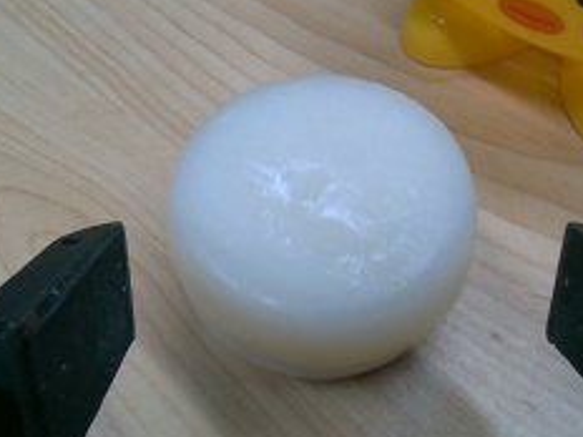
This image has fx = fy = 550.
What gripper opening do I need for the white ball?
Approx. 5.9 centimeters

In this picture, how far from the camera is the white ball?
Approx. 10.4 centimeters

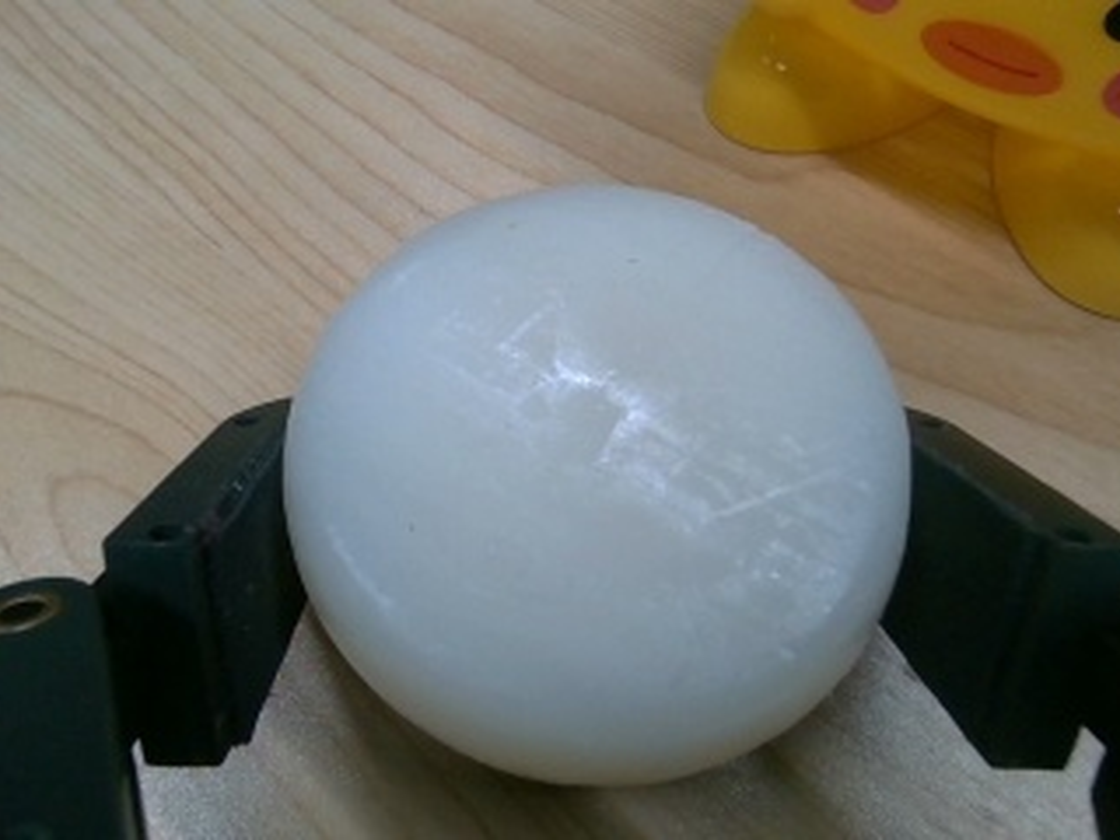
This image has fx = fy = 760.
In this picture, how far from the camera is the white ball?
Approx. 6.9 centimeters

